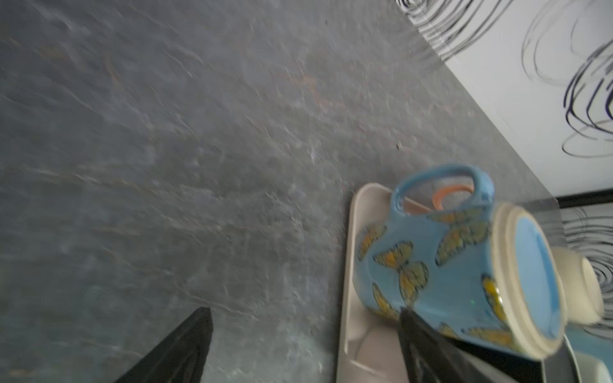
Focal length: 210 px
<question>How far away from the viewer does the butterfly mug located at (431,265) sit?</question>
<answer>13.9 cm</answer>
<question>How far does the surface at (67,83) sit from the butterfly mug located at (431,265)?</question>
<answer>24.7 cm</answer>
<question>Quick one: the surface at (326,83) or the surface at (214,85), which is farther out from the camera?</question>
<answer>The surface at (326,83)</answer>
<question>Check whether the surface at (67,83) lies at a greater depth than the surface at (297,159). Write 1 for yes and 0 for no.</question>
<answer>0</answer>
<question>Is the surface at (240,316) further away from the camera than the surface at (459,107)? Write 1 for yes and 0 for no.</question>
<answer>0</answer>
